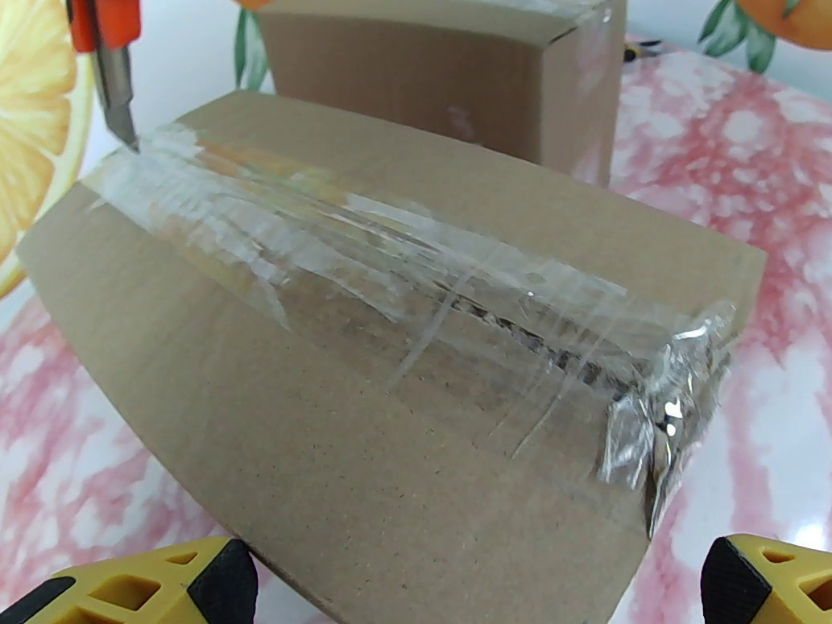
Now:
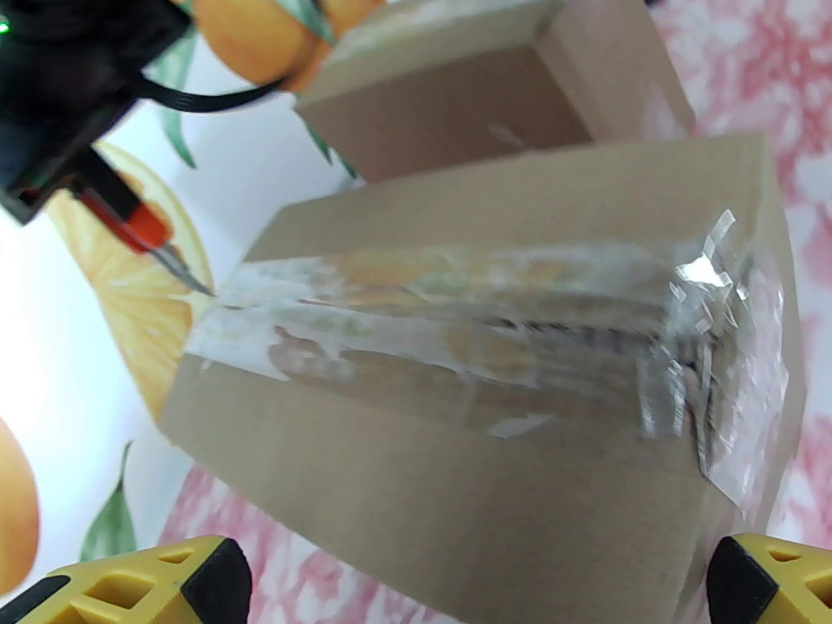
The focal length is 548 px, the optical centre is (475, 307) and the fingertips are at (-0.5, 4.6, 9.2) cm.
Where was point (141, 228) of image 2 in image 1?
[117, 9]
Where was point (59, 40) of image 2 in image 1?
out of view
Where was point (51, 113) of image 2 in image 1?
out of view
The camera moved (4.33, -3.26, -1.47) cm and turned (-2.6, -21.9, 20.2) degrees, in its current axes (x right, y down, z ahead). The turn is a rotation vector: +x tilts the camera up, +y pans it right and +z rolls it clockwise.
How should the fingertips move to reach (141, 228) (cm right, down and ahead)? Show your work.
In image 1: (117, 9)
Lens distortion: too large to triangulate
Estimated depth: about 18.8 cm
Right of the camera: about -13.6 cm
Down from the camera: about -3.2 cm
Offset = (right, down, depth) - fingertips = (-13.6, -3.2, 18.8) - (-0.5, 4.6, 9.2) = (-13.1, -7.8, 9.6) cm
If I closed now, would that point be between the fingertips? no
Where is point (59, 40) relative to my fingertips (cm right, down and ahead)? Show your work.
In image 1: out of view, so can't triangulate
Estimated depth: about 10.3 cm
Right of the camera: about -12.1 cm
Down from the camera: about -7.7 cm
Offset = (right, down, depth) - fingertips = (-12.1, -7.7, 10.3) - (-0.5, 4.6, 9.2) = (-11.6, -12.3, 1.1) cm
If I closed now, would that point be between the fingertips? no
